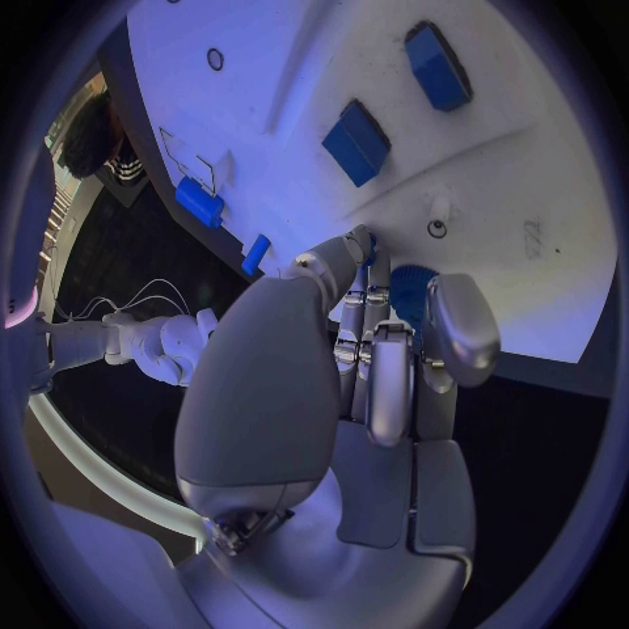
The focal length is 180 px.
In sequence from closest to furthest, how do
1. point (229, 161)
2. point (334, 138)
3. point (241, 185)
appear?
point (334, 138)
point (229, 161)
point (241, 185)

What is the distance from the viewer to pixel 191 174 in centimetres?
14.6

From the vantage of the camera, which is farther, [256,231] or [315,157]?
[256,231]

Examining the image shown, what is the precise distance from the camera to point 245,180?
0.138 metres

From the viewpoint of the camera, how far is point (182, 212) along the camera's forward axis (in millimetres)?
374

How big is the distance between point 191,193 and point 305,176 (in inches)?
6.56

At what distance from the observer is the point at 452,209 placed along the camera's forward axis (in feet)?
0.216

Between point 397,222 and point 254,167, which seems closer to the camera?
point 397,222

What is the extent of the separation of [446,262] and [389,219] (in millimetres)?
42

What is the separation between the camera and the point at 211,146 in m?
0.103

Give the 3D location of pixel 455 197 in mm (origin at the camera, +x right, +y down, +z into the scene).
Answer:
(64, -44, 61)

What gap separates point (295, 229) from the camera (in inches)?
6.45

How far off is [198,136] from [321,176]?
11.2 cm

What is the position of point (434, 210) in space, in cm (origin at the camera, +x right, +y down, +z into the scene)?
(5.6, -4.0, 6.9)

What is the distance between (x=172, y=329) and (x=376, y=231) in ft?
1.097

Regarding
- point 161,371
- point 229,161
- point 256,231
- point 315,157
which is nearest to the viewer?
point 315,157

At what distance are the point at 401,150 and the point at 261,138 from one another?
0.089 m

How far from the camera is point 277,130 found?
8.3 centimetres

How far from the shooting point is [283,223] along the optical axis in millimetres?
164

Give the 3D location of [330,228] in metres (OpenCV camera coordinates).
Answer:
(0.011, -0.055, 0.136)

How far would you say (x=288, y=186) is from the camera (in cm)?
12.1

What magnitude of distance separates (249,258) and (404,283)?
5.86 inches

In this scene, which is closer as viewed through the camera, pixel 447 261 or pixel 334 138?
pixel 334 138
